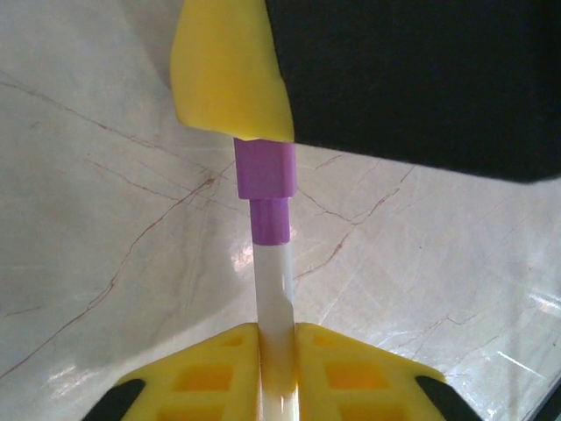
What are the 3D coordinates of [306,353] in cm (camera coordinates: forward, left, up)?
(7.2, -0.6, -3.0)

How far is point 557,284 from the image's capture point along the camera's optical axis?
233 millimetres

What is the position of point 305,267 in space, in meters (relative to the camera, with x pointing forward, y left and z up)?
(0.117, -0.010, -0.019)

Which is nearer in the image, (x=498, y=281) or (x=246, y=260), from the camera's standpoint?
(x=246, y=260)

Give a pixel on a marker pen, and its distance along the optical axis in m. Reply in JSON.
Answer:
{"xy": [273, 281], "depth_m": 0.083}

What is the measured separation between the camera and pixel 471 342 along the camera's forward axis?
19.0 centimetres

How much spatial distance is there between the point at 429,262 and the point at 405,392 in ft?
0.344

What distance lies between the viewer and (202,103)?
6.5 cm

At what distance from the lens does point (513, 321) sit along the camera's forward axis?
0.212 m

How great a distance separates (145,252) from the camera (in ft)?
0.290

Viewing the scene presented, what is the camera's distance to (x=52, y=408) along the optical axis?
0.086 meters

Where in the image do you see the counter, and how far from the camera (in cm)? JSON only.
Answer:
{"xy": [106, 228], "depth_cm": 8.2}

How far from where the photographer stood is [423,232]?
0.145 m

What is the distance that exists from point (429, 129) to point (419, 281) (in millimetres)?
126

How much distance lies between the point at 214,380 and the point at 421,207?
10.7 centimetres

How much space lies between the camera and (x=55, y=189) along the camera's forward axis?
0.075 m

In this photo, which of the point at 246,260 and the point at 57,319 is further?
the point at 246,260

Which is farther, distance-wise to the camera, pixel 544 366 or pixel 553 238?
pixel 544 366

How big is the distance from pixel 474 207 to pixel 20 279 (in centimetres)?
17.3
